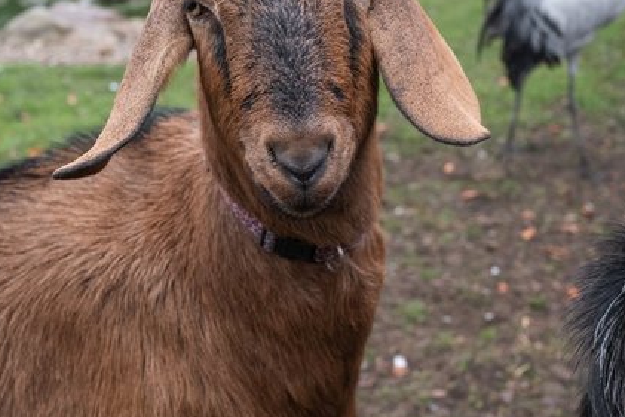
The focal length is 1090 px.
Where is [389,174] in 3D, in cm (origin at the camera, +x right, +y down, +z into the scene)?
(45, -20, 639)

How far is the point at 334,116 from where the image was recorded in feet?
6.53

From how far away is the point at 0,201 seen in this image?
2.64 m

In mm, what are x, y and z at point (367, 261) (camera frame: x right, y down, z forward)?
(119, 115, 2376)

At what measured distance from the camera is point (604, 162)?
6646 millimetres

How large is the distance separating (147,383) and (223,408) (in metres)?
0.17

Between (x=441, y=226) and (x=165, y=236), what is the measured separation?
3.46 m

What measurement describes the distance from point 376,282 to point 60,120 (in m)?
5.18

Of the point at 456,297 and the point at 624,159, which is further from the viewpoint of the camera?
the point at 624,159

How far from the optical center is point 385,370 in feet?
14.8

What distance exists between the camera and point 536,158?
6768 mm

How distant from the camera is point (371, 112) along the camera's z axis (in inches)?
87.5

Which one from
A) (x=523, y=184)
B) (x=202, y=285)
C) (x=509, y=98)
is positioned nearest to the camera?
(x=202, y=285)

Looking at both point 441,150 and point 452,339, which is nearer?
point 452,339

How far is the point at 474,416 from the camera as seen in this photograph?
4.18 metres

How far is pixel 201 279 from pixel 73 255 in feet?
1.08

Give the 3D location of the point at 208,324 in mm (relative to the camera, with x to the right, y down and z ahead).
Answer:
(-221, 246, 2328)

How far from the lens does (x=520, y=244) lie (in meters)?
5.60

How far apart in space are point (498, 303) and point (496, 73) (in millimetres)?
3764

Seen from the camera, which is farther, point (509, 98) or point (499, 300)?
point (509, 98)

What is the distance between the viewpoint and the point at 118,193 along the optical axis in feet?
8.48

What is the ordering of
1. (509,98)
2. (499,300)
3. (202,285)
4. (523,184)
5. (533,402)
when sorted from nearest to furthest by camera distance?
1. (202,285)
2. (533,402)
3. (499,300)
4. (523,184)
5. (509,98)

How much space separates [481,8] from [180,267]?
8608 millimetres
